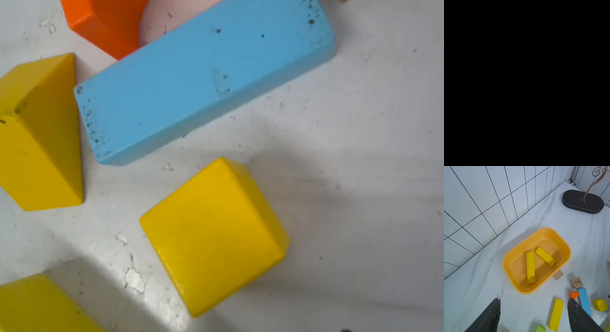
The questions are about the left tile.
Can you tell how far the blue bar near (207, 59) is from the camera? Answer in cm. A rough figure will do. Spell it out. ten centimetres
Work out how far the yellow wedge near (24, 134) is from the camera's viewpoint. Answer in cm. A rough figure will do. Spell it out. eleven centimetres
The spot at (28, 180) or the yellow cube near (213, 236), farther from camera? the spot at (28, 180)
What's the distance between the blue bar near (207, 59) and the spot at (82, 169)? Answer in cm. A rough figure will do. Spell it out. seven centimetres
